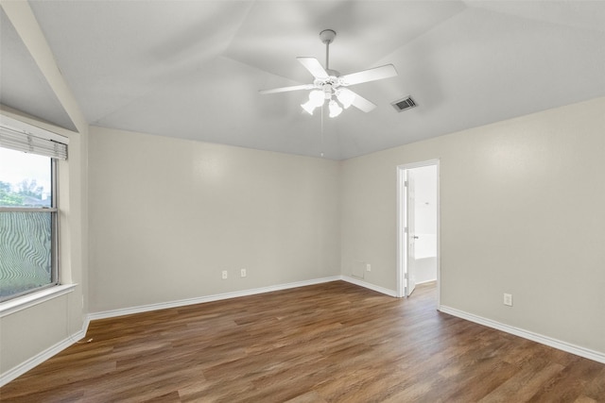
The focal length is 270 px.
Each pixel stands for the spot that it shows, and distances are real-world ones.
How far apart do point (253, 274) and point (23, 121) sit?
125 inches

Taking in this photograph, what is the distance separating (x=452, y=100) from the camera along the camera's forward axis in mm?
3090

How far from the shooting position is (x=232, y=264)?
4.18 m

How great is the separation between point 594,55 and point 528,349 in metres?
2.64

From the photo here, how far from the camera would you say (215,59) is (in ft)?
9.02

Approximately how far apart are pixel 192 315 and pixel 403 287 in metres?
3.04

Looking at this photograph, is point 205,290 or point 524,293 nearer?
point 524,293

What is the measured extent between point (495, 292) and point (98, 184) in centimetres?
486

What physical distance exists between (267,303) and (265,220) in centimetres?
129

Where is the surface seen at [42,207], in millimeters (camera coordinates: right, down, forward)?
(-2441, 53, 2576)

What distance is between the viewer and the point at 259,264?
443 cm

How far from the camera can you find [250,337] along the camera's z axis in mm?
2871

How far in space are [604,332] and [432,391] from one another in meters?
1.79

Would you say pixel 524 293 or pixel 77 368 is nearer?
pixel 77 368

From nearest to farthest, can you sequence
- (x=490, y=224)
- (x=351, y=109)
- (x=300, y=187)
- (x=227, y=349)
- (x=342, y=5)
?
(x=342, y=5) < (x=227, y=349) < (x=490, y=224) < (x=351, y=109) < (x=300, y=187)

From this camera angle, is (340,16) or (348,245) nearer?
(340,16)

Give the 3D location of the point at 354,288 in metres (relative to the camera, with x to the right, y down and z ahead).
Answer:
(0.90, 1.50, 4.73)

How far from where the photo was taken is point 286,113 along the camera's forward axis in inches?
151

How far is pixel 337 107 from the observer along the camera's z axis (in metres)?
2.36

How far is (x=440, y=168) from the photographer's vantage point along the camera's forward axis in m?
3.71

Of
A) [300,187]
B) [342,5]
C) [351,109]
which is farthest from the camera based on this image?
[300,187]

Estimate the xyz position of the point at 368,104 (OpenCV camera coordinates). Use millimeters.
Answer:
(598, -886, 2500)

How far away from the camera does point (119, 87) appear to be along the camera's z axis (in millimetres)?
2682
